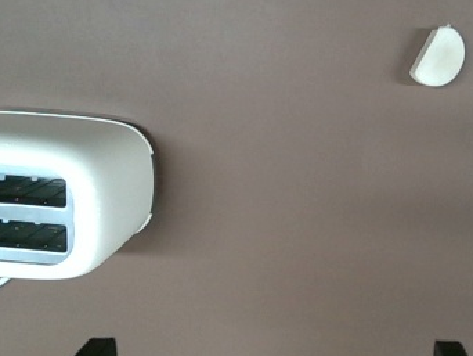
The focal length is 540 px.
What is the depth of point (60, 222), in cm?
47.4
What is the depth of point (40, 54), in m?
0.593
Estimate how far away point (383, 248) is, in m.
0.632
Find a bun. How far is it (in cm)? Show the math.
Location: (439, 57)
Edge pixels: (426, 85), (456, 31)
Apparent size = sqrt((456 - 426)^2 + (85 - 31)^2) = 62 px
Real size: about 6.3 cm
Depth = focal length * real size / apparent size = 540 * 6.3 / 62 = 54.9 cm
